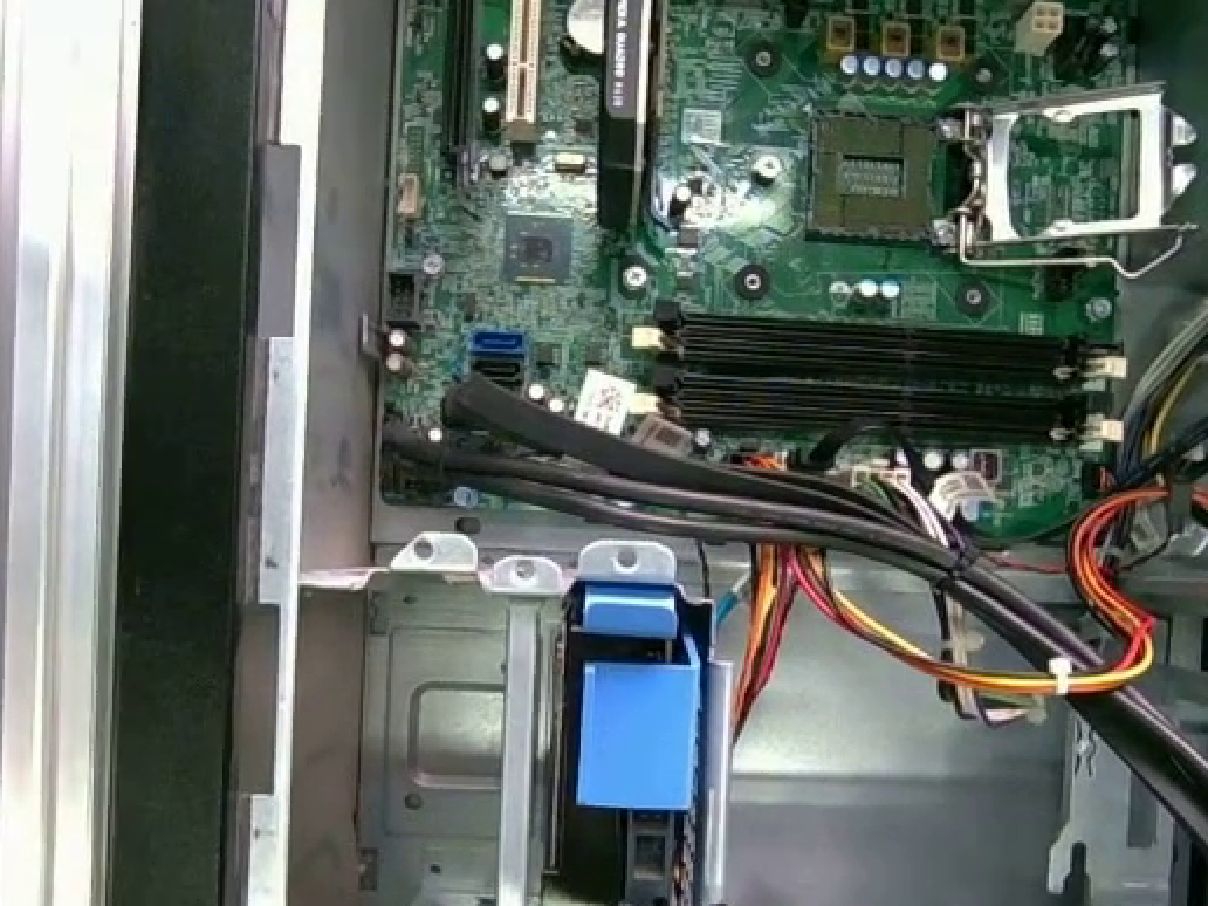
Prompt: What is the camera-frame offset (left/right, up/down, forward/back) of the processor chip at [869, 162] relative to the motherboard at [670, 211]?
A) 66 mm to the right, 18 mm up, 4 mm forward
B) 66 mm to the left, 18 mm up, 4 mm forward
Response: A) 66 mm to the right, 18 mm up, 4 mm forward

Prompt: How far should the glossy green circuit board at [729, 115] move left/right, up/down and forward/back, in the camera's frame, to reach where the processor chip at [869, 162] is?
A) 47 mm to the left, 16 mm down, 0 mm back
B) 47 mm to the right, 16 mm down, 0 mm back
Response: B) 47 mm to the right, 16 mm down, 0 mm back

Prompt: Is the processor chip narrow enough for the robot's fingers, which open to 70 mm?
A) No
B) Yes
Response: B) Yes

